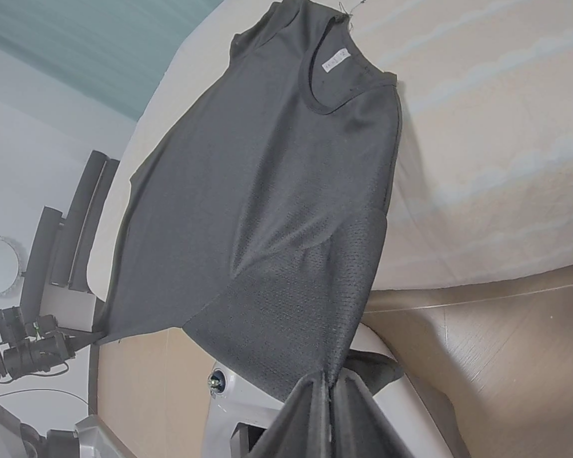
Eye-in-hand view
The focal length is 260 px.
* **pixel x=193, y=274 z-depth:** 29.3 cm.
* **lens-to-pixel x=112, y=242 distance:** 63.9 cm.
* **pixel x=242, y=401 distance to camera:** 39.6 cm.
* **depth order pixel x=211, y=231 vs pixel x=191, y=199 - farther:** Pixel x=191, y=199.
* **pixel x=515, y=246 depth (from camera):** 17.9 cm.
